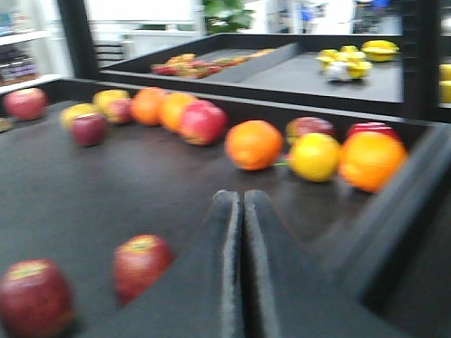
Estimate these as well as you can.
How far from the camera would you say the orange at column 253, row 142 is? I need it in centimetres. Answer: 79.3 centimetres
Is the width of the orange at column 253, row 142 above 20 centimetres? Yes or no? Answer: No
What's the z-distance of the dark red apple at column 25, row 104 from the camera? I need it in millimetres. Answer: 1212 millimetres
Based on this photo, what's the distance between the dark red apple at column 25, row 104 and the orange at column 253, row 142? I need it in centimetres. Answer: 73.1 centimetres
